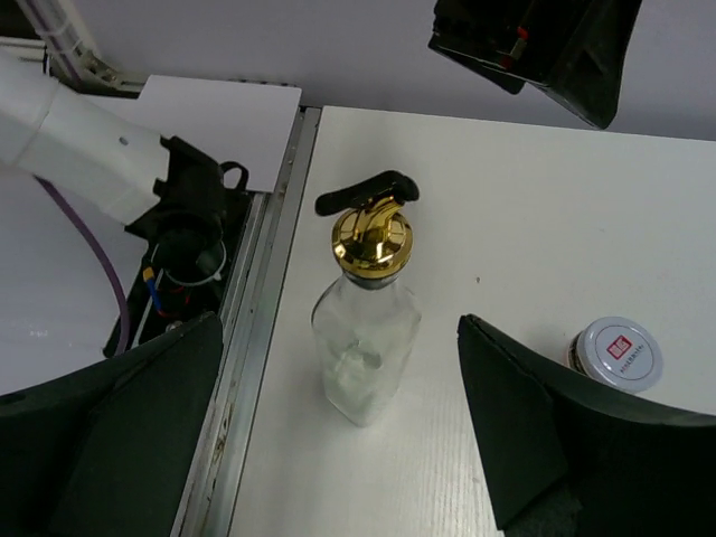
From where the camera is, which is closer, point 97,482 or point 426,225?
point 97,482

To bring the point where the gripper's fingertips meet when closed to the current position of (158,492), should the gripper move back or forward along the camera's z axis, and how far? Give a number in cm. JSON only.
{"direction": "back", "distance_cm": 4.7}

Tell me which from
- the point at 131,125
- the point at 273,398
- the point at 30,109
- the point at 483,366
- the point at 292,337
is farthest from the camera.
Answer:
the point at 292,337

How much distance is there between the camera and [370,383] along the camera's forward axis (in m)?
0.301

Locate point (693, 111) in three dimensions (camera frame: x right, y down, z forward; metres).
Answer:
(0.456, -0.224, 0.591)

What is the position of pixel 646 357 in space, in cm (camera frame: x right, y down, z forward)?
(22.3, 6.4, 33.6)

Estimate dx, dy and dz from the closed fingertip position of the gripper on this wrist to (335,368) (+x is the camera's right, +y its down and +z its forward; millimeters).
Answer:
(-9, 46, 144)

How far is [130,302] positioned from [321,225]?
0.721 feet

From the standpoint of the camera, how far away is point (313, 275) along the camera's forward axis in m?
0.475

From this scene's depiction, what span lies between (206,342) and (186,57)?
1.975 feet

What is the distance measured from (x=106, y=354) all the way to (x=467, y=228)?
1.319ft

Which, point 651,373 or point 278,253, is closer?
point 651,373

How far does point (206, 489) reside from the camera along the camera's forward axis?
372mm

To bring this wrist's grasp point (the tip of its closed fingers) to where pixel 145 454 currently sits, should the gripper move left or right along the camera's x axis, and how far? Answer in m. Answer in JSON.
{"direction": "left", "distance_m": 0.041}

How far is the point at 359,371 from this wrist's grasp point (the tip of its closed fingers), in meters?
0.138

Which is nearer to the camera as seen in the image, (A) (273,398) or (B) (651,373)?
(B) (651,373)

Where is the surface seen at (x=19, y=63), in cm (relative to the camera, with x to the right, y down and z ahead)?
(-21.4, -13.4, 27.4)

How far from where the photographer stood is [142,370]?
9.5 cm

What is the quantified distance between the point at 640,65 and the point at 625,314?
0.326m

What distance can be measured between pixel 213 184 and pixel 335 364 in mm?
197

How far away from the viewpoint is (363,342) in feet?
0.806

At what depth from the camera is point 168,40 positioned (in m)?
0.584

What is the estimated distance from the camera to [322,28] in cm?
54.8

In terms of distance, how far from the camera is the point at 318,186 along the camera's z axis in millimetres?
537

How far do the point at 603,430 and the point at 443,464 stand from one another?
0.355 meters

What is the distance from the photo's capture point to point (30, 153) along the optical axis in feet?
0.948

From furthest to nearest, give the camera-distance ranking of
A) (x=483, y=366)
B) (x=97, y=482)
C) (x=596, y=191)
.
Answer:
(x=596, y=191)
(x=483, y=366)
(x=97, y=482)
